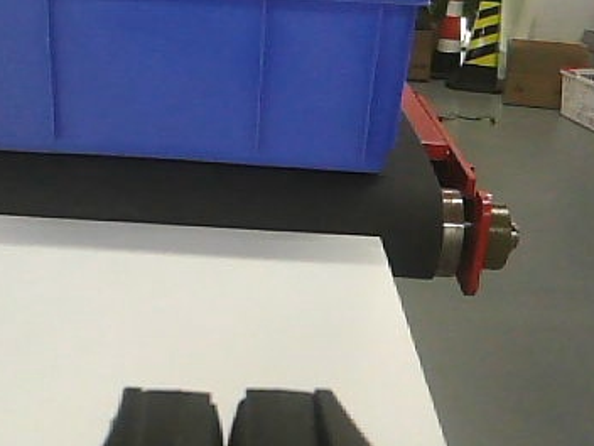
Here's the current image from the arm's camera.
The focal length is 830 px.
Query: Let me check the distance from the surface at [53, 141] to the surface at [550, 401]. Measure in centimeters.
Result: Approximately 149.5 cm
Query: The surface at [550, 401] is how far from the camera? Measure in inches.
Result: Approximately 76.5 in
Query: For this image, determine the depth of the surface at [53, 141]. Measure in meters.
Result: Approximately 0.776 m
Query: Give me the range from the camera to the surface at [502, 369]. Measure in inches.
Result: Approximately 81.0 in
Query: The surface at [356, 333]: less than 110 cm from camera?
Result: Yes
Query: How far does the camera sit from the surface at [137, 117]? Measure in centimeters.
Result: Approximately 76.8 cm
